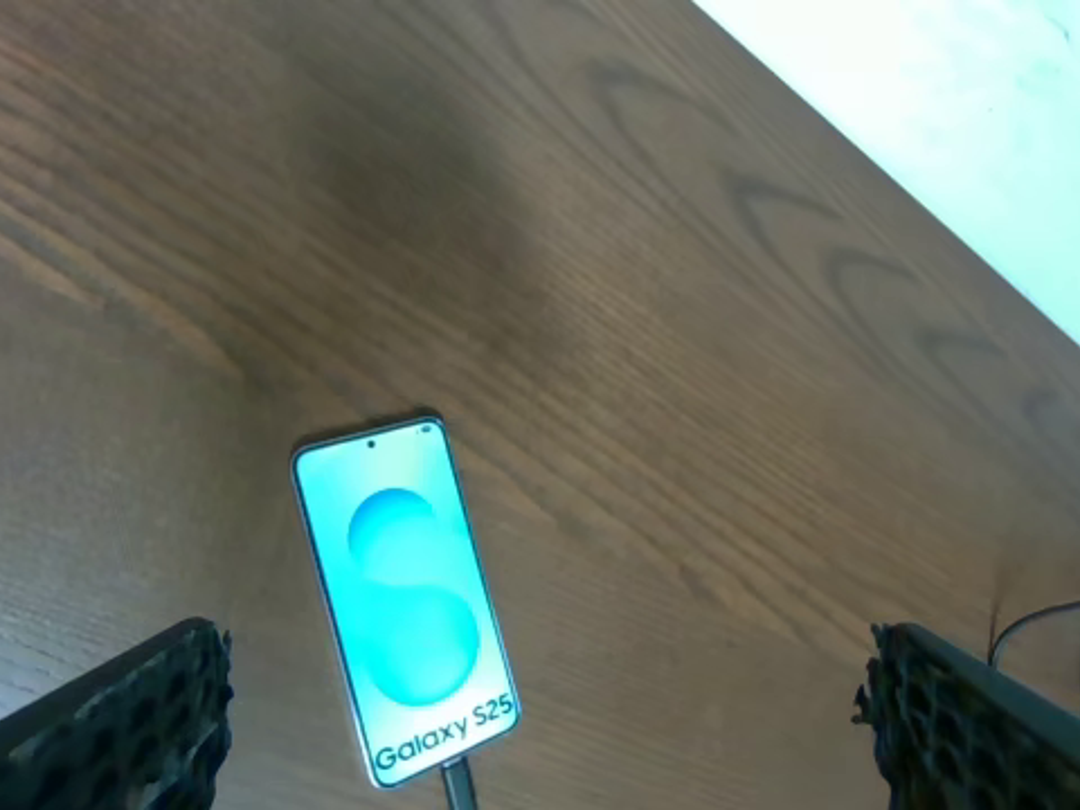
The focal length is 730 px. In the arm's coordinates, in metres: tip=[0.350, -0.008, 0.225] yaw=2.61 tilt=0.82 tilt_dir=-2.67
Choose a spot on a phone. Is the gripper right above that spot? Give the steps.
Phone: pixel (376, 482)
Where the gripper would land: (252, 590)
Gap right in the picture ≈ 0.045 m
Gap up in the picture ≈ 0.045 m
Picture right, in the arm's axes = (cos(yaw), sin(yaw)) = (cos(2.61), sin(2.61)) = (-0.862, 0.507)
Picture up, in the arm's axes = (-sin(yaw), cos(yaw)) = (-0.507, -0.862)
Move = gap right * picture right + gap up * picture up = 0.045 * (-0.862, 0.507) + 0.045 * (-0.507, -0.862) = (-0.062, -0.016) m
Goal = tip + move = (0.350, -0.008) + (-0.062, -0.016) = (0.288, -0.024) m
Distance to move = sqrt((-0.062)^2 + (-0.016)^2) = 0.064 m
Lined up (within 0.02 m)? 0.064 >= 0.02, so no
